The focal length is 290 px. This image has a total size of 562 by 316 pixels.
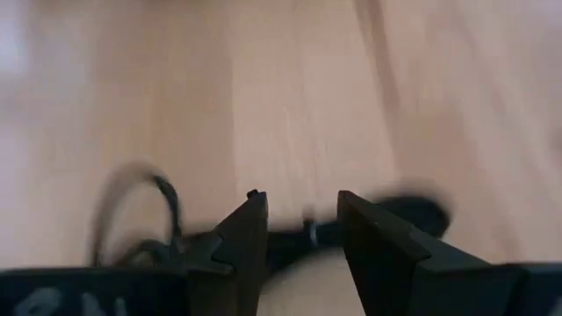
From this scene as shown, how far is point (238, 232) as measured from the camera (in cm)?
7.1

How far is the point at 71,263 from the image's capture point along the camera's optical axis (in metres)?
0.157

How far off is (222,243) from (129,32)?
211 mm

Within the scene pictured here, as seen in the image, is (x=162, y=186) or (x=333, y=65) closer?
(x=162, y=186)

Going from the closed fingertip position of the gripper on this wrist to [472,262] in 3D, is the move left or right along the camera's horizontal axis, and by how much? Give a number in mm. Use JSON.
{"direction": "right", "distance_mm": 29}

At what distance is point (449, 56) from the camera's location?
7.54 inches

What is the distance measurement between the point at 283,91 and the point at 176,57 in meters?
0.081

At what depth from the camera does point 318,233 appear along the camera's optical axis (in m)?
0.150

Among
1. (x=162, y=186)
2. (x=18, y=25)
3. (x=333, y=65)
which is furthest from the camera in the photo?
(x=18, y=25)

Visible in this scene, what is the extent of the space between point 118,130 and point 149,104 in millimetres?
26

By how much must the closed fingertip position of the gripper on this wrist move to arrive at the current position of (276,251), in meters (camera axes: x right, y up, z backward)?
(-0.013, -0.030, -0.040)

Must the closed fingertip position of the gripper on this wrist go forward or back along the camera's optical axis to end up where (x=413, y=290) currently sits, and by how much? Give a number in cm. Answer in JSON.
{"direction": "back", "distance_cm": 5.0}

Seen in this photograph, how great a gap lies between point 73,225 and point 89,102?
0.083 metres

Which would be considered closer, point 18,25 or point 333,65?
point 333,65

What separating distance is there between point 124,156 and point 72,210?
0.042 m

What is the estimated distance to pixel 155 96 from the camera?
191 mm

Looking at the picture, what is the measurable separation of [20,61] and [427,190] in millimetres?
291

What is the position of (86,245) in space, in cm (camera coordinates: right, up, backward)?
(-11.0, -4.9, -16.0)

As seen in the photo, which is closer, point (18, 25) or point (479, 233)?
point (479, 233)

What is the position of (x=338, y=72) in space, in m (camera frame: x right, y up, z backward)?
(0.039, 0.058, -0.191)

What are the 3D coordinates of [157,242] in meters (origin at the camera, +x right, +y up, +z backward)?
(-0.069, -0.047, -0.159)

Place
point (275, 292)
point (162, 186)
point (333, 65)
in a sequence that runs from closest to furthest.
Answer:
point (275, 292) < point (162, 186) < point (333, 65)

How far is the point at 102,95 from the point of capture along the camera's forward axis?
0.194 m

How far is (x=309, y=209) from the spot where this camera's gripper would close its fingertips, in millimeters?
54

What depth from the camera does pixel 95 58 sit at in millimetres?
205

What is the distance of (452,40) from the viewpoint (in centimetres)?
19.6

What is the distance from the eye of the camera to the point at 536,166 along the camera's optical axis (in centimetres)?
16.3
